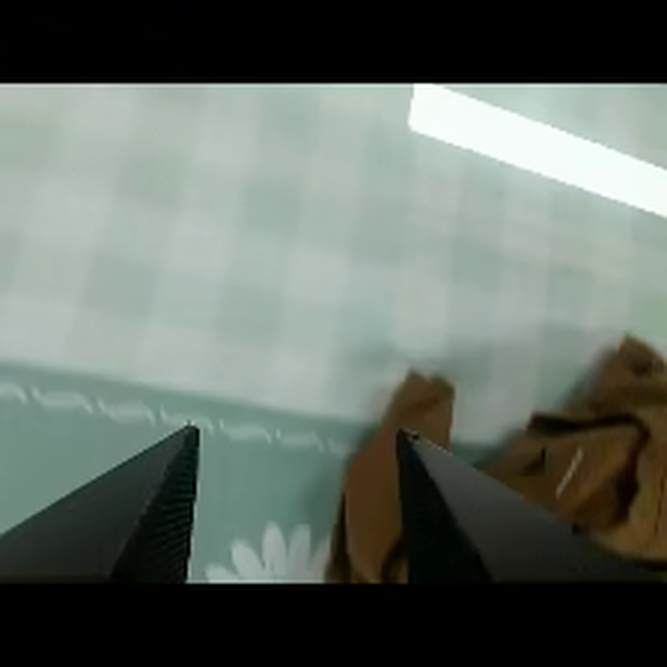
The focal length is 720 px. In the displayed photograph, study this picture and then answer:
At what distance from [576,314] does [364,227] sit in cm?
17.4

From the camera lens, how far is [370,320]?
1.529ft

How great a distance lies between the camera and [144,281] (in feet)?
1.371

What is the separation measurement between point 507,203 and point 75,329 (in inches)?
12.57

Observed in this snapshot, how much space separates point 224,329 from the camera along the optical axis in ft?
1.412

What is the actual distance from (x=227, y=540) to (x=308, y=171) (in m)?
0.243

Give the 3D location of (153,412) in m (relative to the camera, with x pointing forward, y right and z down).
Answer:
(0.405, -0.089, 0.038)

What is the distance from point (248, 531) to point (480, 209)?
0.281 meters

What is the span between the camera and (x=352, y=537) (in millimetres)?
416

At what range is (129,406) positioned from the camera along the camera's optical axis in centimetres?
40.1

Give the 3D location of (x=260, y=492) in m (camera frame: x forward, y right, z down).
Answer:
(0.415, -0.029, 0.086)

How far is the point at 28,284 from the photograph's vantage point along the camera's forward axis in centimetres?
39.4

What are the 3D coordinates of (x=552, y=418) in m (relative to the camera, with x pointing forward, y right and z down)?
(0.488, 0.165, 0.050)

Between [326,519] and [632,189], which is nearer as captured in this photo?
[326,519]

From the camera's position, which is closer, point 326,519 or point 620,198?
point 326,519

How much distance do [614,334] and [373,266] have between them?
0.199 meters

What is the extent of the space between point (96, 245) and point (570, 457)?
1.004ft

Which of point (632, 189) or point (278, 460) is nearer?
point (278, 460)

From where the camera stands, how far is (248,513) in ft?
1.342

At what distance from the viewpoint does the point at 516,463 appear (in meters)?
0.454

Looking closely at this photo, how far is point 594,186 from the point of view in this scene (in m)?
0.560
